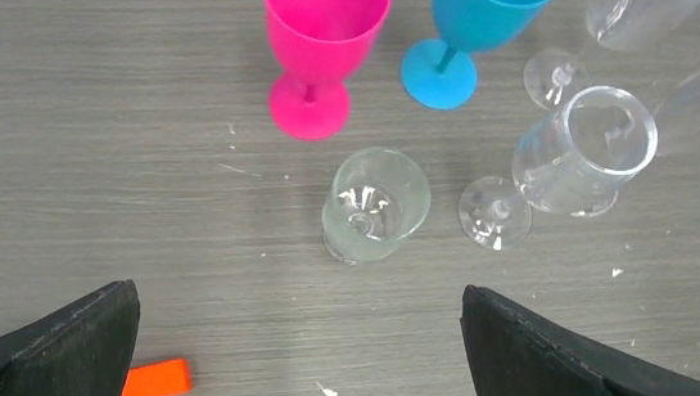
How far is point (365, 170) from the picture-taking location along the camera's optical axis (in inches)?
17.10

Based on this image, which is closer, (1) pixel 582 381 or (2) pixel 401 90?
(1) pixel 582 381

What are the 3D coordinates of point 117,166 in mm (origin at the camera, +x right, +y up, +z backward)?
(-204, 28, -473)

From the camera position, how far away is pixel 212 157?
1.603 feet

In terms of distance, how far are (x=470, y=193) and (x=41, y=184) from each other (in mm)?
378

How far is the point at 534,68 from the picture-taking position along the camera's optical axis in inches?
22.22

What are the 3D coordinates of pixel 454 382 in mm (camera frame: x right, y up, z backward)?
(86, -154, -461)

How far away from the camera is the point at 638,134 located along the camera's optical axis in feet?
1.14

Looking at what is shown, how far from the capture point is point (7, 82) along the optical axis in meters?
0.48

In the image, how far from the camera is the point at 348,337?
459mm

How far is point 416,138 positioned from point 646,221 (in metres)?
0.23

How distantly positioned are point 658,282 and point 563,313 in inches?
3.84

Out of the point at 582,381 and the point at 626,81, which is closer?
the point at 582,381

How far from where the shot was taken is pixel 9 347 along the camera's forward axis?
0.09 metres

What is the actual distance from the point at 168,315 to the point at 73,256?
0.10 meters

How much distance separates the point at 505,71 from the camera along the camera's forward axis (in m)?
0.56

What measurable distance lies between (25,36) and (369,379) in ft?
1.44

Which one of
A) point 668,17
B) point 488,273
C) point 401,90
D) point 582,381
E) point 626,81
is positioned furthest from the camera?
point 626,81

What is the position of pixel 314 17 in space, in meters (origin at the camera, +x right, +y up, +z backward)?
(-0.029, 0.141, -0.439)

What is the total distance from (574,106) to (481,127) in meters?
0.19

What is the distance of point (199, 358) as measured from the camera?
1.430 ft

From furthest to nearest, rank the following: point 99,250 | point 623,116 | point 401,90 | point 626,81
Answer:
point 626,81, point 401,90, point 99,250, point 623,116

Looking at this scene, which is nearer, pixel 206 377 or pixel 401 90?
pixel 206 377
